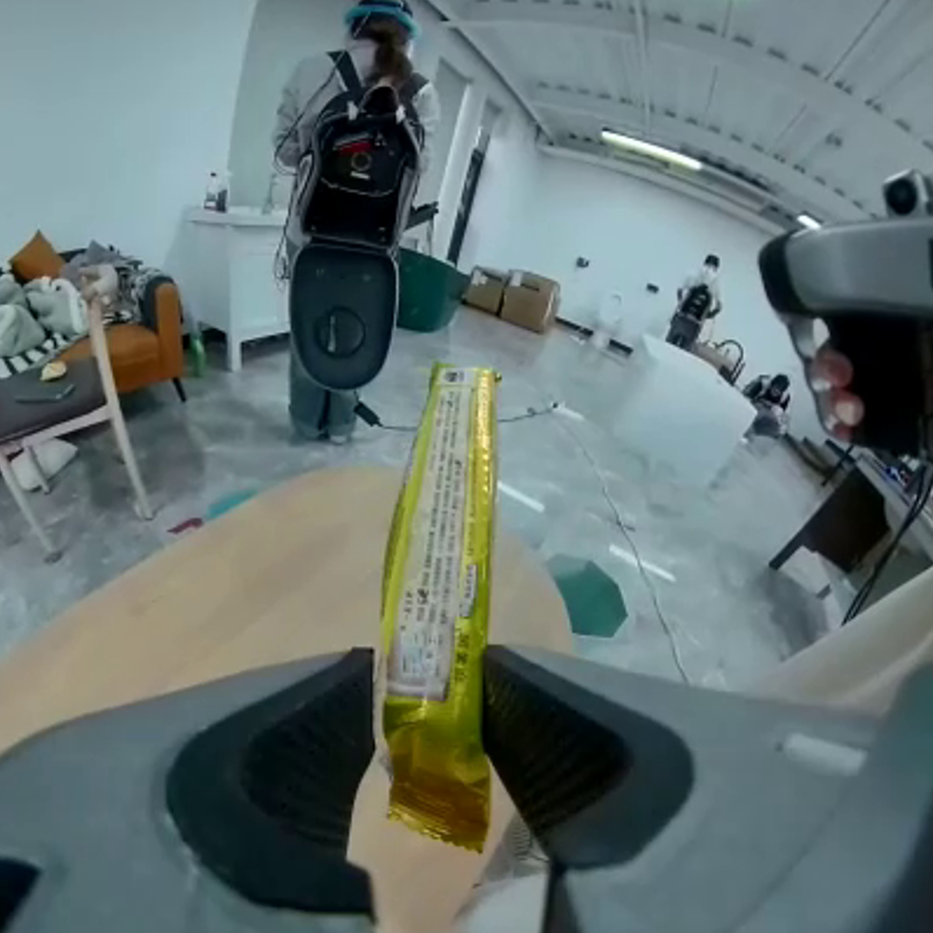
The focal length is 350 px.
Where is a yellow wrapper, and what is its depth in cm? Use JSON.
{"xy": [434, 608], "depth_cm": 11.0}
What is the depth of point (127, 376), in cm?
109.6
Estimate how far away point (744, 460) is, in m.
2.62
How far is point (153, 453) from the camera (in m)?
1.14
